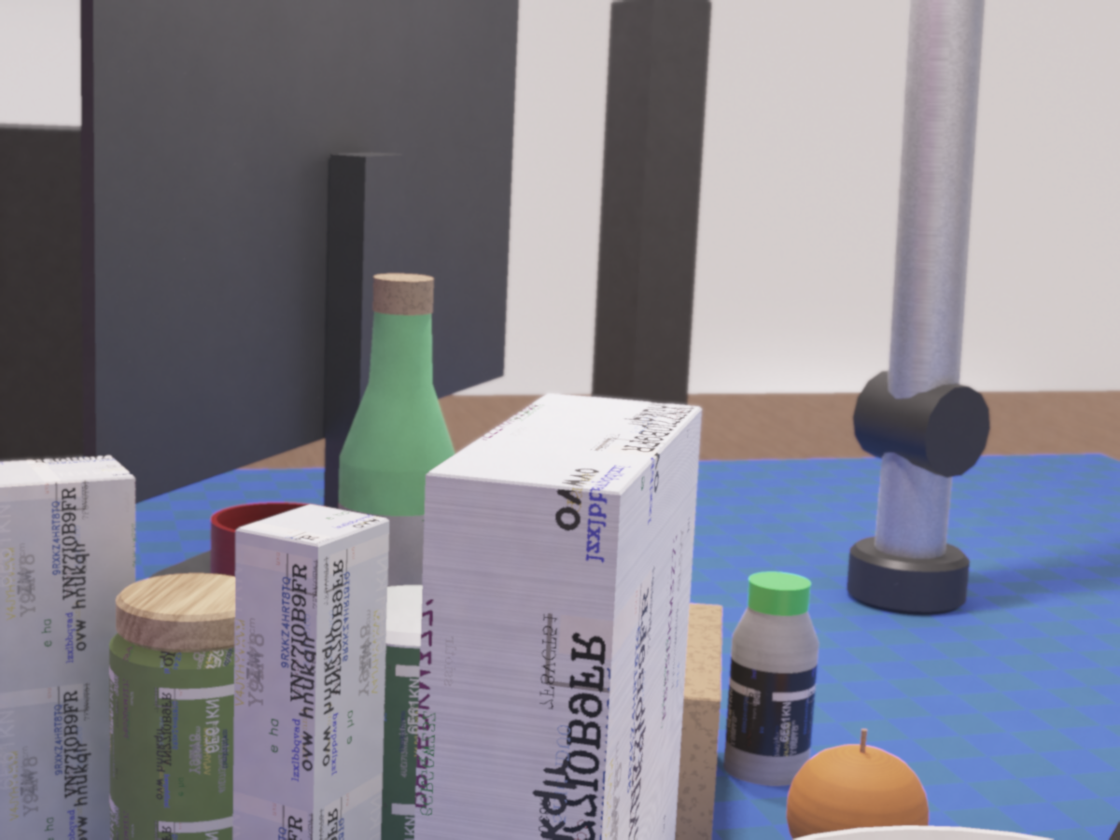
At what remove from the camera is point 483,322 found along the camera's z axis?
4.346ft

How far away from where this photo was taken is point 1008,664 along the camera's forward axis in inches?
40.73

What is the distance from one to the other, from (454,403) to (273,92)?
420.7cm

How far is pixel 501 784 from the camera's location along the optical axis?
0.523m

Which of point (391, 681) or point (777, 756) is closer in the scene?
point (391, 681)

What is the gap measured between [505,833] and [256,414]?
548 mm

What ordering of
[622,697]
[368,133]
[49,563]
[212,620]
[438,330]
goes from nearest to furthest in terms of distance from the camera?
1. [622,697]
2. [212,620]
3. [49,563]
4. [368,133]
5. [438,330]

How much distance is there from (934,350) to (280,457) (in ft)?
11.215

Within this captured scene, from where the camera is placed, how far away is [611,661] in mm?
508

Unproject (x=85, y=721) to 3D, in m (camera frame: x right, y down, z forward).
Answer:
(-0.197, 0.125, 0.715)

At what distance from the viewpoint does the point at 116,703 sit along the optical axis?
0.665m

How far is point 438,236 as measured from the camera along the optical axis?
1234 millimetres

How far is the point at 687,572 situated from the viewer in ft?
2.095

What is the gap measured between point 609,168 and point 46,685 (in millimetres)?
3075

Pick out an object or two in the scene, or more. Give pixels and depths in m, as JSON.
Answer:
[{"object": "bottle", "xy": [772, 682], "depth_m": 0.827}]

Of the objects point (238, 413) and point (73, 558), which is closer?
point (73, 558)

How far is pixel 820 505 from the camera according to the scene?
1.410 meters

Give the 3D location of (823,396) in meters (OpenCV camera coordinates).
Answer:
(0.864, -0.078, 5.634)
